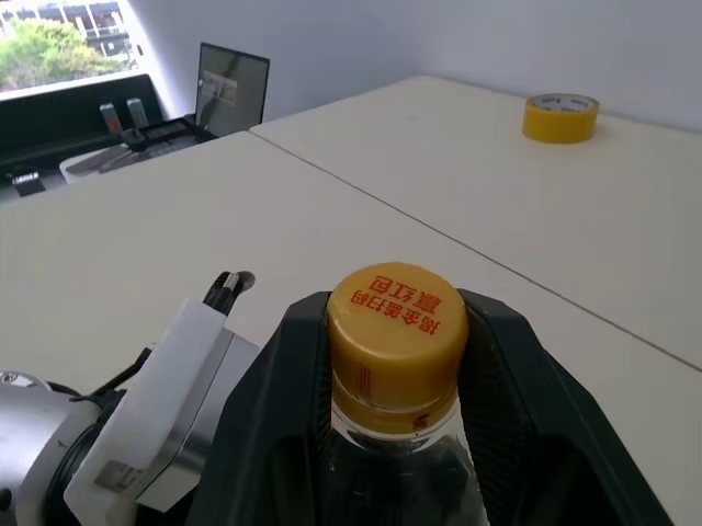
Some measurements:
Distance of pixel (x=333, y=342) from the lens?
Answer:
8.0 centimetres
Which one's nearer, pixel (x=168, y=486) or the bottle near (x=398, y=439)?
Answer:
the bottle near (x=398, y=439)
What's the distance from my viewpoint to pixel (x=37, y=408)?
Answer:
13.3 centimetres
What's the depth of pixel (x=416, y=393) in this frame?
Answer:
7.9 centimetres
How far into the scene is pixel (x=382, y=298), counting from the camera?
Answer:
8.5 centimetres
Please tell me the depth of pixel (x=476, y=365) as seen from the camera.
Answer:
7.8 centimetres
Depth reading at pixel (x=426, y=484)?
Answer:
9.6 centimetres
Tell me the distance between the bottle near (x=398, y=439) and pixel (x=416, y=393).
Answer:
1.6 centimetres
